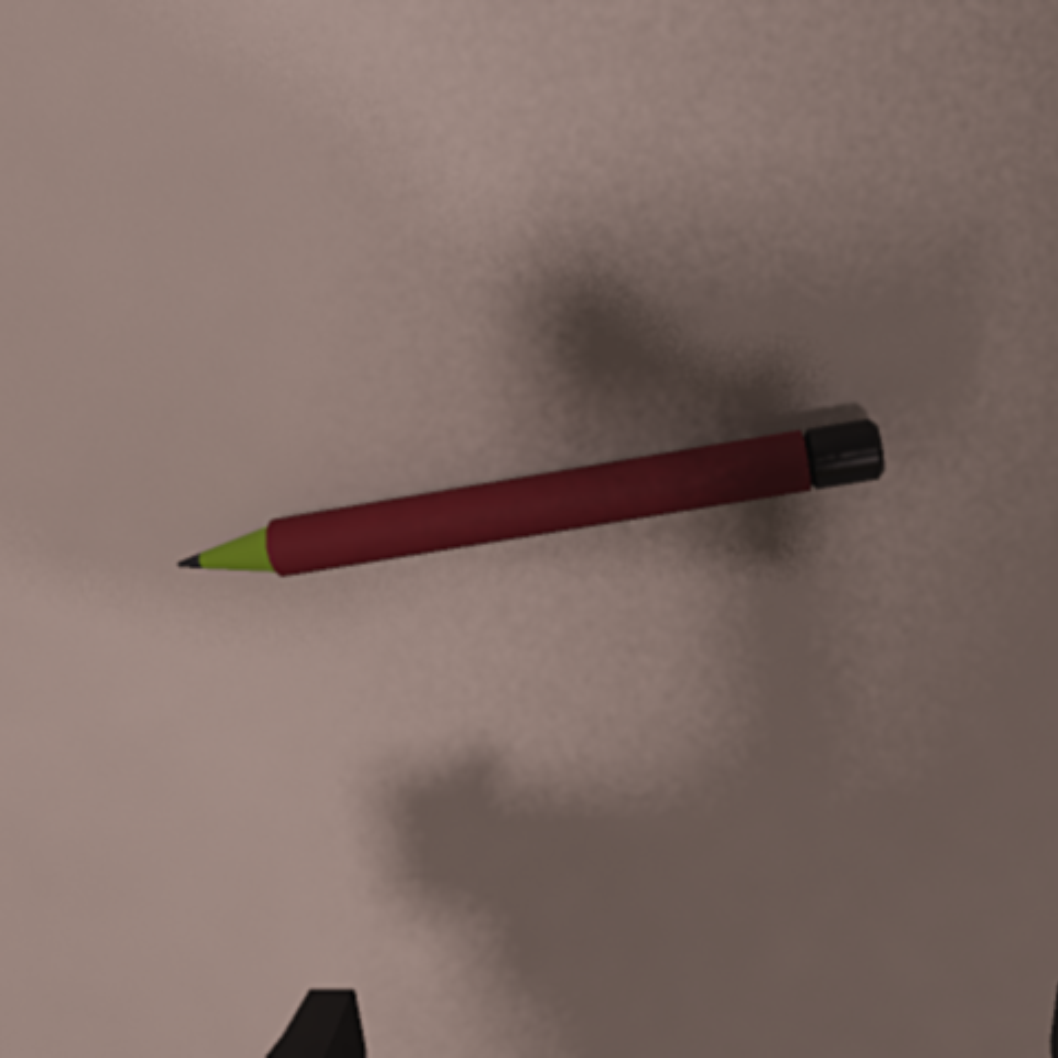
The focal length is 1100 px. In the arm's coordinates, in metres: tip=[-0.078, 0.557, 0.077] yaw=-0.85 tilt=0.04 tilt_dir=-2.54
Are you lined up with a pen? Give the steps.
Pen: pixel (556, 501)
Spot straight below the gripper: (695, 621)
Offset right in the image ≈ -0.021 m
Offset up in the image ≈ 0.026 m
Image right, in the arm's axes = (cos(yaw), sin(yaw)) = (cos(-0.85), sin(-0.85)) = (0.660, -0.751)
Image up, in the arm's axes = (-sin(yaw), cos(yaw)) = (0.751, 0.660)
Move = offset right × image right + offset up × image up = -0.021 × (0.660, -0.751) + 0.026 × (0.751, 0.660) = (0.006, 0.033) m
Target = tip + move = (-0.078, 0.557) + (0.006, 0.033) = (-0.072, 0.590) m
Distance to move = √(0.006² + 0.033²) = 0.034 m
Lined up (within 0.02 m)? 0.034 ≥ 0.02, so no
